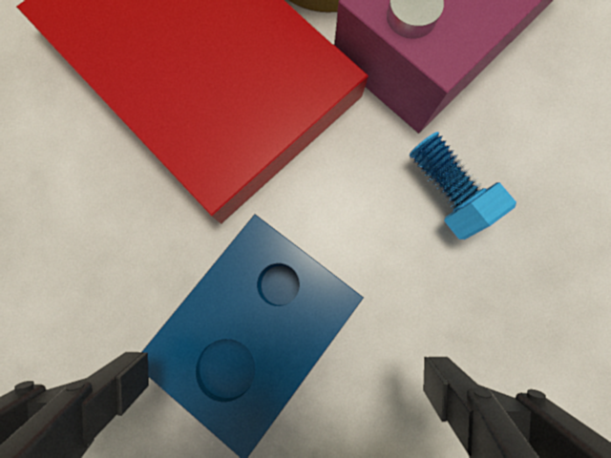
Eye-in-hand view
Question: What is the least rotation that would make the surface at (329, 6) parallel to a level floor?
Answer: 84 deg

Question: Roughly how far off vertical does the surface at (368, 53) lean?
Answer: 0 deg

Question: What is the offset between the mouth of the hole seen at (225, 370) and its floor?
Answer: 6 mm

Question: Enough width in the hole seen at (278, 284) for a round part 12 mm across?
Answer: yes

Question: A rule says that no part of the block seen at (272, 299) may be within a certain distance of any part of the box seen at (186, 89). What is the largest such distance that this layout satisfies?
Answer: 15 mm

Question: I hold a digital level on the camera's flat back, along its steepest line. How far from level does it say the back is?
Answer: 11 deg

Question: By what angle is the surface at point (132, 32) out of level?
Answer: 0 deg

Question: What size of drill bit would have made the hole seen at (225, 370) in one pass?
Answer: 27 mm

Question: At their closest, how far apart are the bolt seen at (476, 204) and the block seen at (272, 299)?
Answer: 59 mm

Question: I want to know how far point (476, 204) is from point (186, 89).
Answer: 162 mm

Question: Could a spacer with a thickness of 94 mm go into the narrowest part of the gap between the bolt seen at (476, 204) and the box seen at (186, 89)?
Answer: no

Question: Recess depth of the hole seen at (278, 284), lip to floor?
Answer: 18 mm

